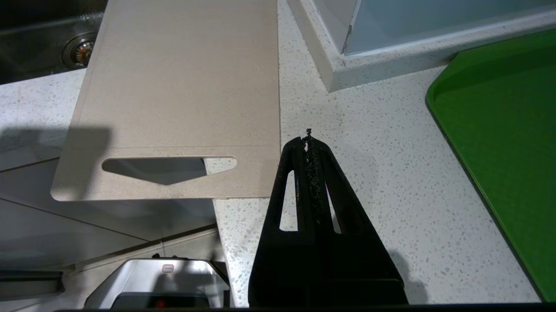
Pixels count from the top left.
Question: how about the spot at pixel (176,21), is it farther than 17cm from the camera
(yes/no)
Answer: yes

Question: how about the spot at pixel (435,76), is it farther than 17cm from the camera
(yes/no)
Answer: yes

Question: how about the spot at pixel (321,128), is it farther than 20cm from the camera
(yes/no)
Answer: yes

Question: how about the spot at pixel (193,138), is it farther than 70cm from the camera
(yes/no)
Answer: no

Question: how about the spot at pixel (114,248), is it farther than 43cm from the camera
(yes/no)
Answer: yes

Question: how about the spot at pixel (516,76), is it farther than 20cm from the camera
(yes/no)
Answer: yes

